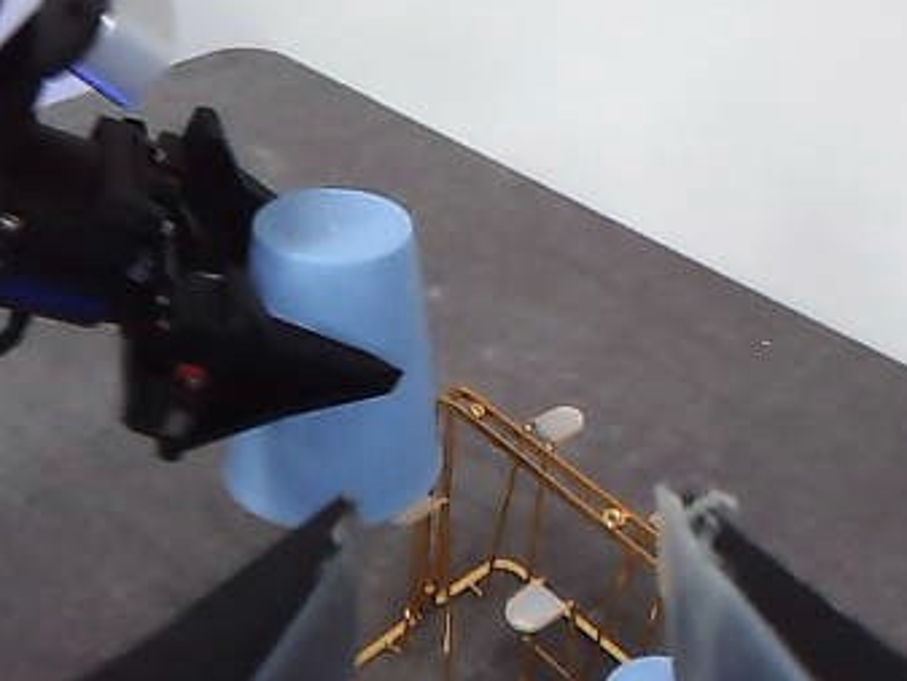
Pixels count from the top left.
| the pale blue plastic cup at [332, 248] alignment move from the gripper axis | left: 7.1 cm, then down: 6.6 cm |
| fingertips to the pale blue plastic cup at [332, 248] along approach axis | 29.3 cm |
